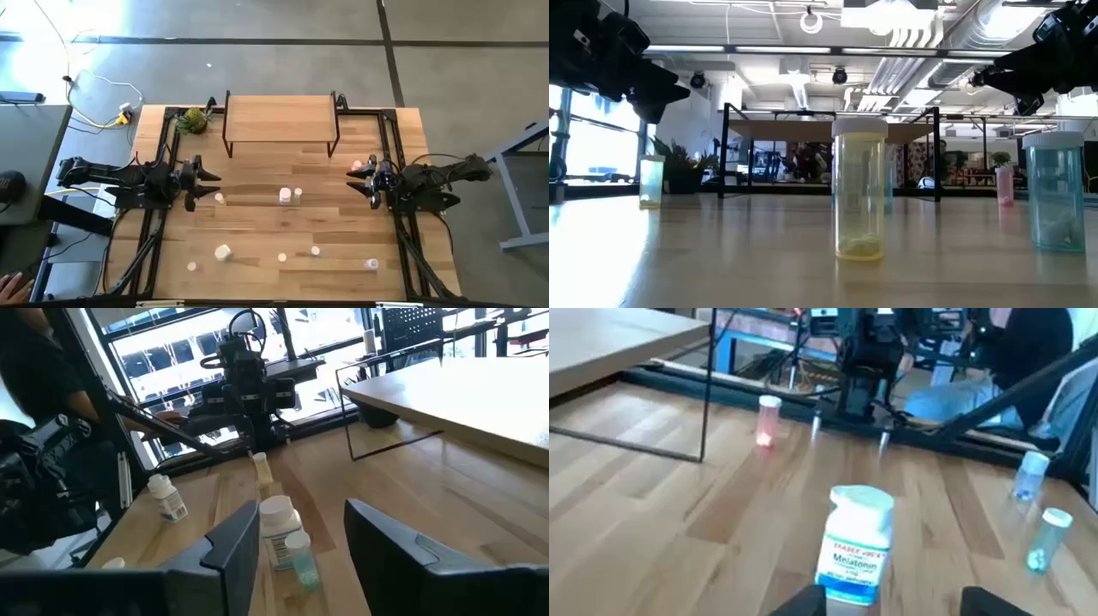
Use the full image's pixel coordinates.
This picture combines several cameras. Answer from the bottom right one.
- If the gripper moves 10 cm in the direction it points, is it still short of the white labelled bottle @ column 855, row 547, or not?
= Yes.
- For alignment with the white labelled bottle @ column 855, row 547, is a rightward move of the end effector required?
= No.
